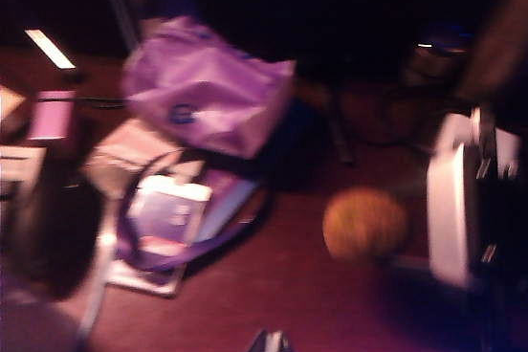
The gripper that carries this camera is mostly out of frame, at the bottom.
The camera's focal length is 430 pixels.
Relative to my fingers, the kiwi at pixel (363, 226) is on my right.
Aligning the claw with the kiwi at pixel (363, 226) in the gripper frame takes 4cm to the right and 12cm down.
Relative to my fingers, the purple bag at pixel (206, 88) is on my left.
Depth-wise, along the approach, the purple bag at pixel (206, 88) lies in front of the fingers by 31cm.
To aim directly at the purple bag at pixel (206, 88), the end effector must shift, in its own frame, down.
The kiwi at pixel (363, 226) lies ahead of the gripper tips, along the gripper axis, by 20cm.
